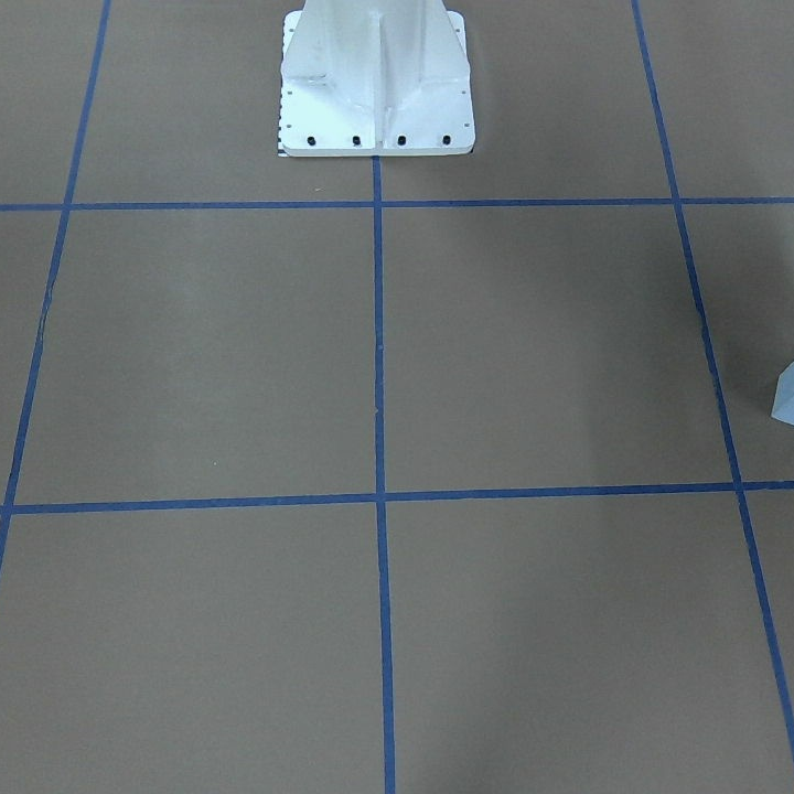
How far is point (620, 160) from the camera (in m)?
1.053
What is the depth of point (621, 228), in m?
1.006
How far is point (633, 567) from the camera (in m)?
0.816
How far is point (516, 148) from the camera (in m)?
1.054
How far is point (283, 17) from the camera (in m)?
1.124
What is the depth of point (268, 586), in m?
0.788
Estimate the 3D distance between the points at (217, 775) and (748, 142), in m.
1.026
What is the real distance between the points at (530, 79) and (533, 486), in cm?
62.2
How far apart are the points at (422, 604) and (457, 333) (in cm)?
32.5
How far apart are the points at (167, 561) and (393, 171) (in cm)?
57.3
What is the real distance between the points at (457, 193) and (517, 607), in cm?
54.1
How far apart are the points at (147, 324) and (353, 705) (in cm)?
49.8
